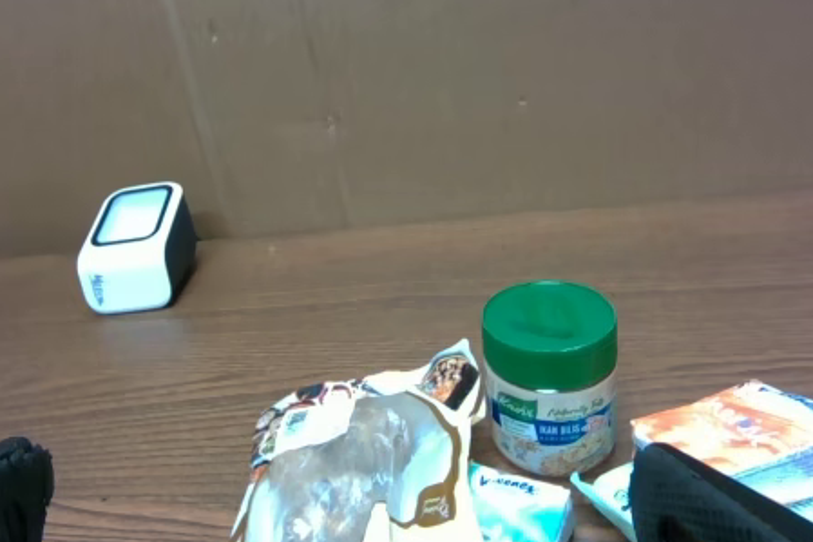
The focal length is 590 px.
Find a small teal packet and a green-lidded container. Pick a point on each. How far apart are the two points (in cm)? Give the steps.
Small teal packet: pixel (524, 508), depth ≈ 26.1 cm
Green-lidded container: pixel (547, 318), depth ≈ 29.3 cm
Difference across the image ≈ 8.4 cm
Depth difference = 29.3 - 26.1 = 3.2 cm
Total distance = √(difference across the image² + depth difference²) = √(8.4² + 3.2²) = 9.0 cm
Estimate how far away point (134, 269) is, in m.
0.542
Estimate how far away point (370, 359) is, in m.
0.429
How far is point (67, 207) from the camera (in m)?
0.736
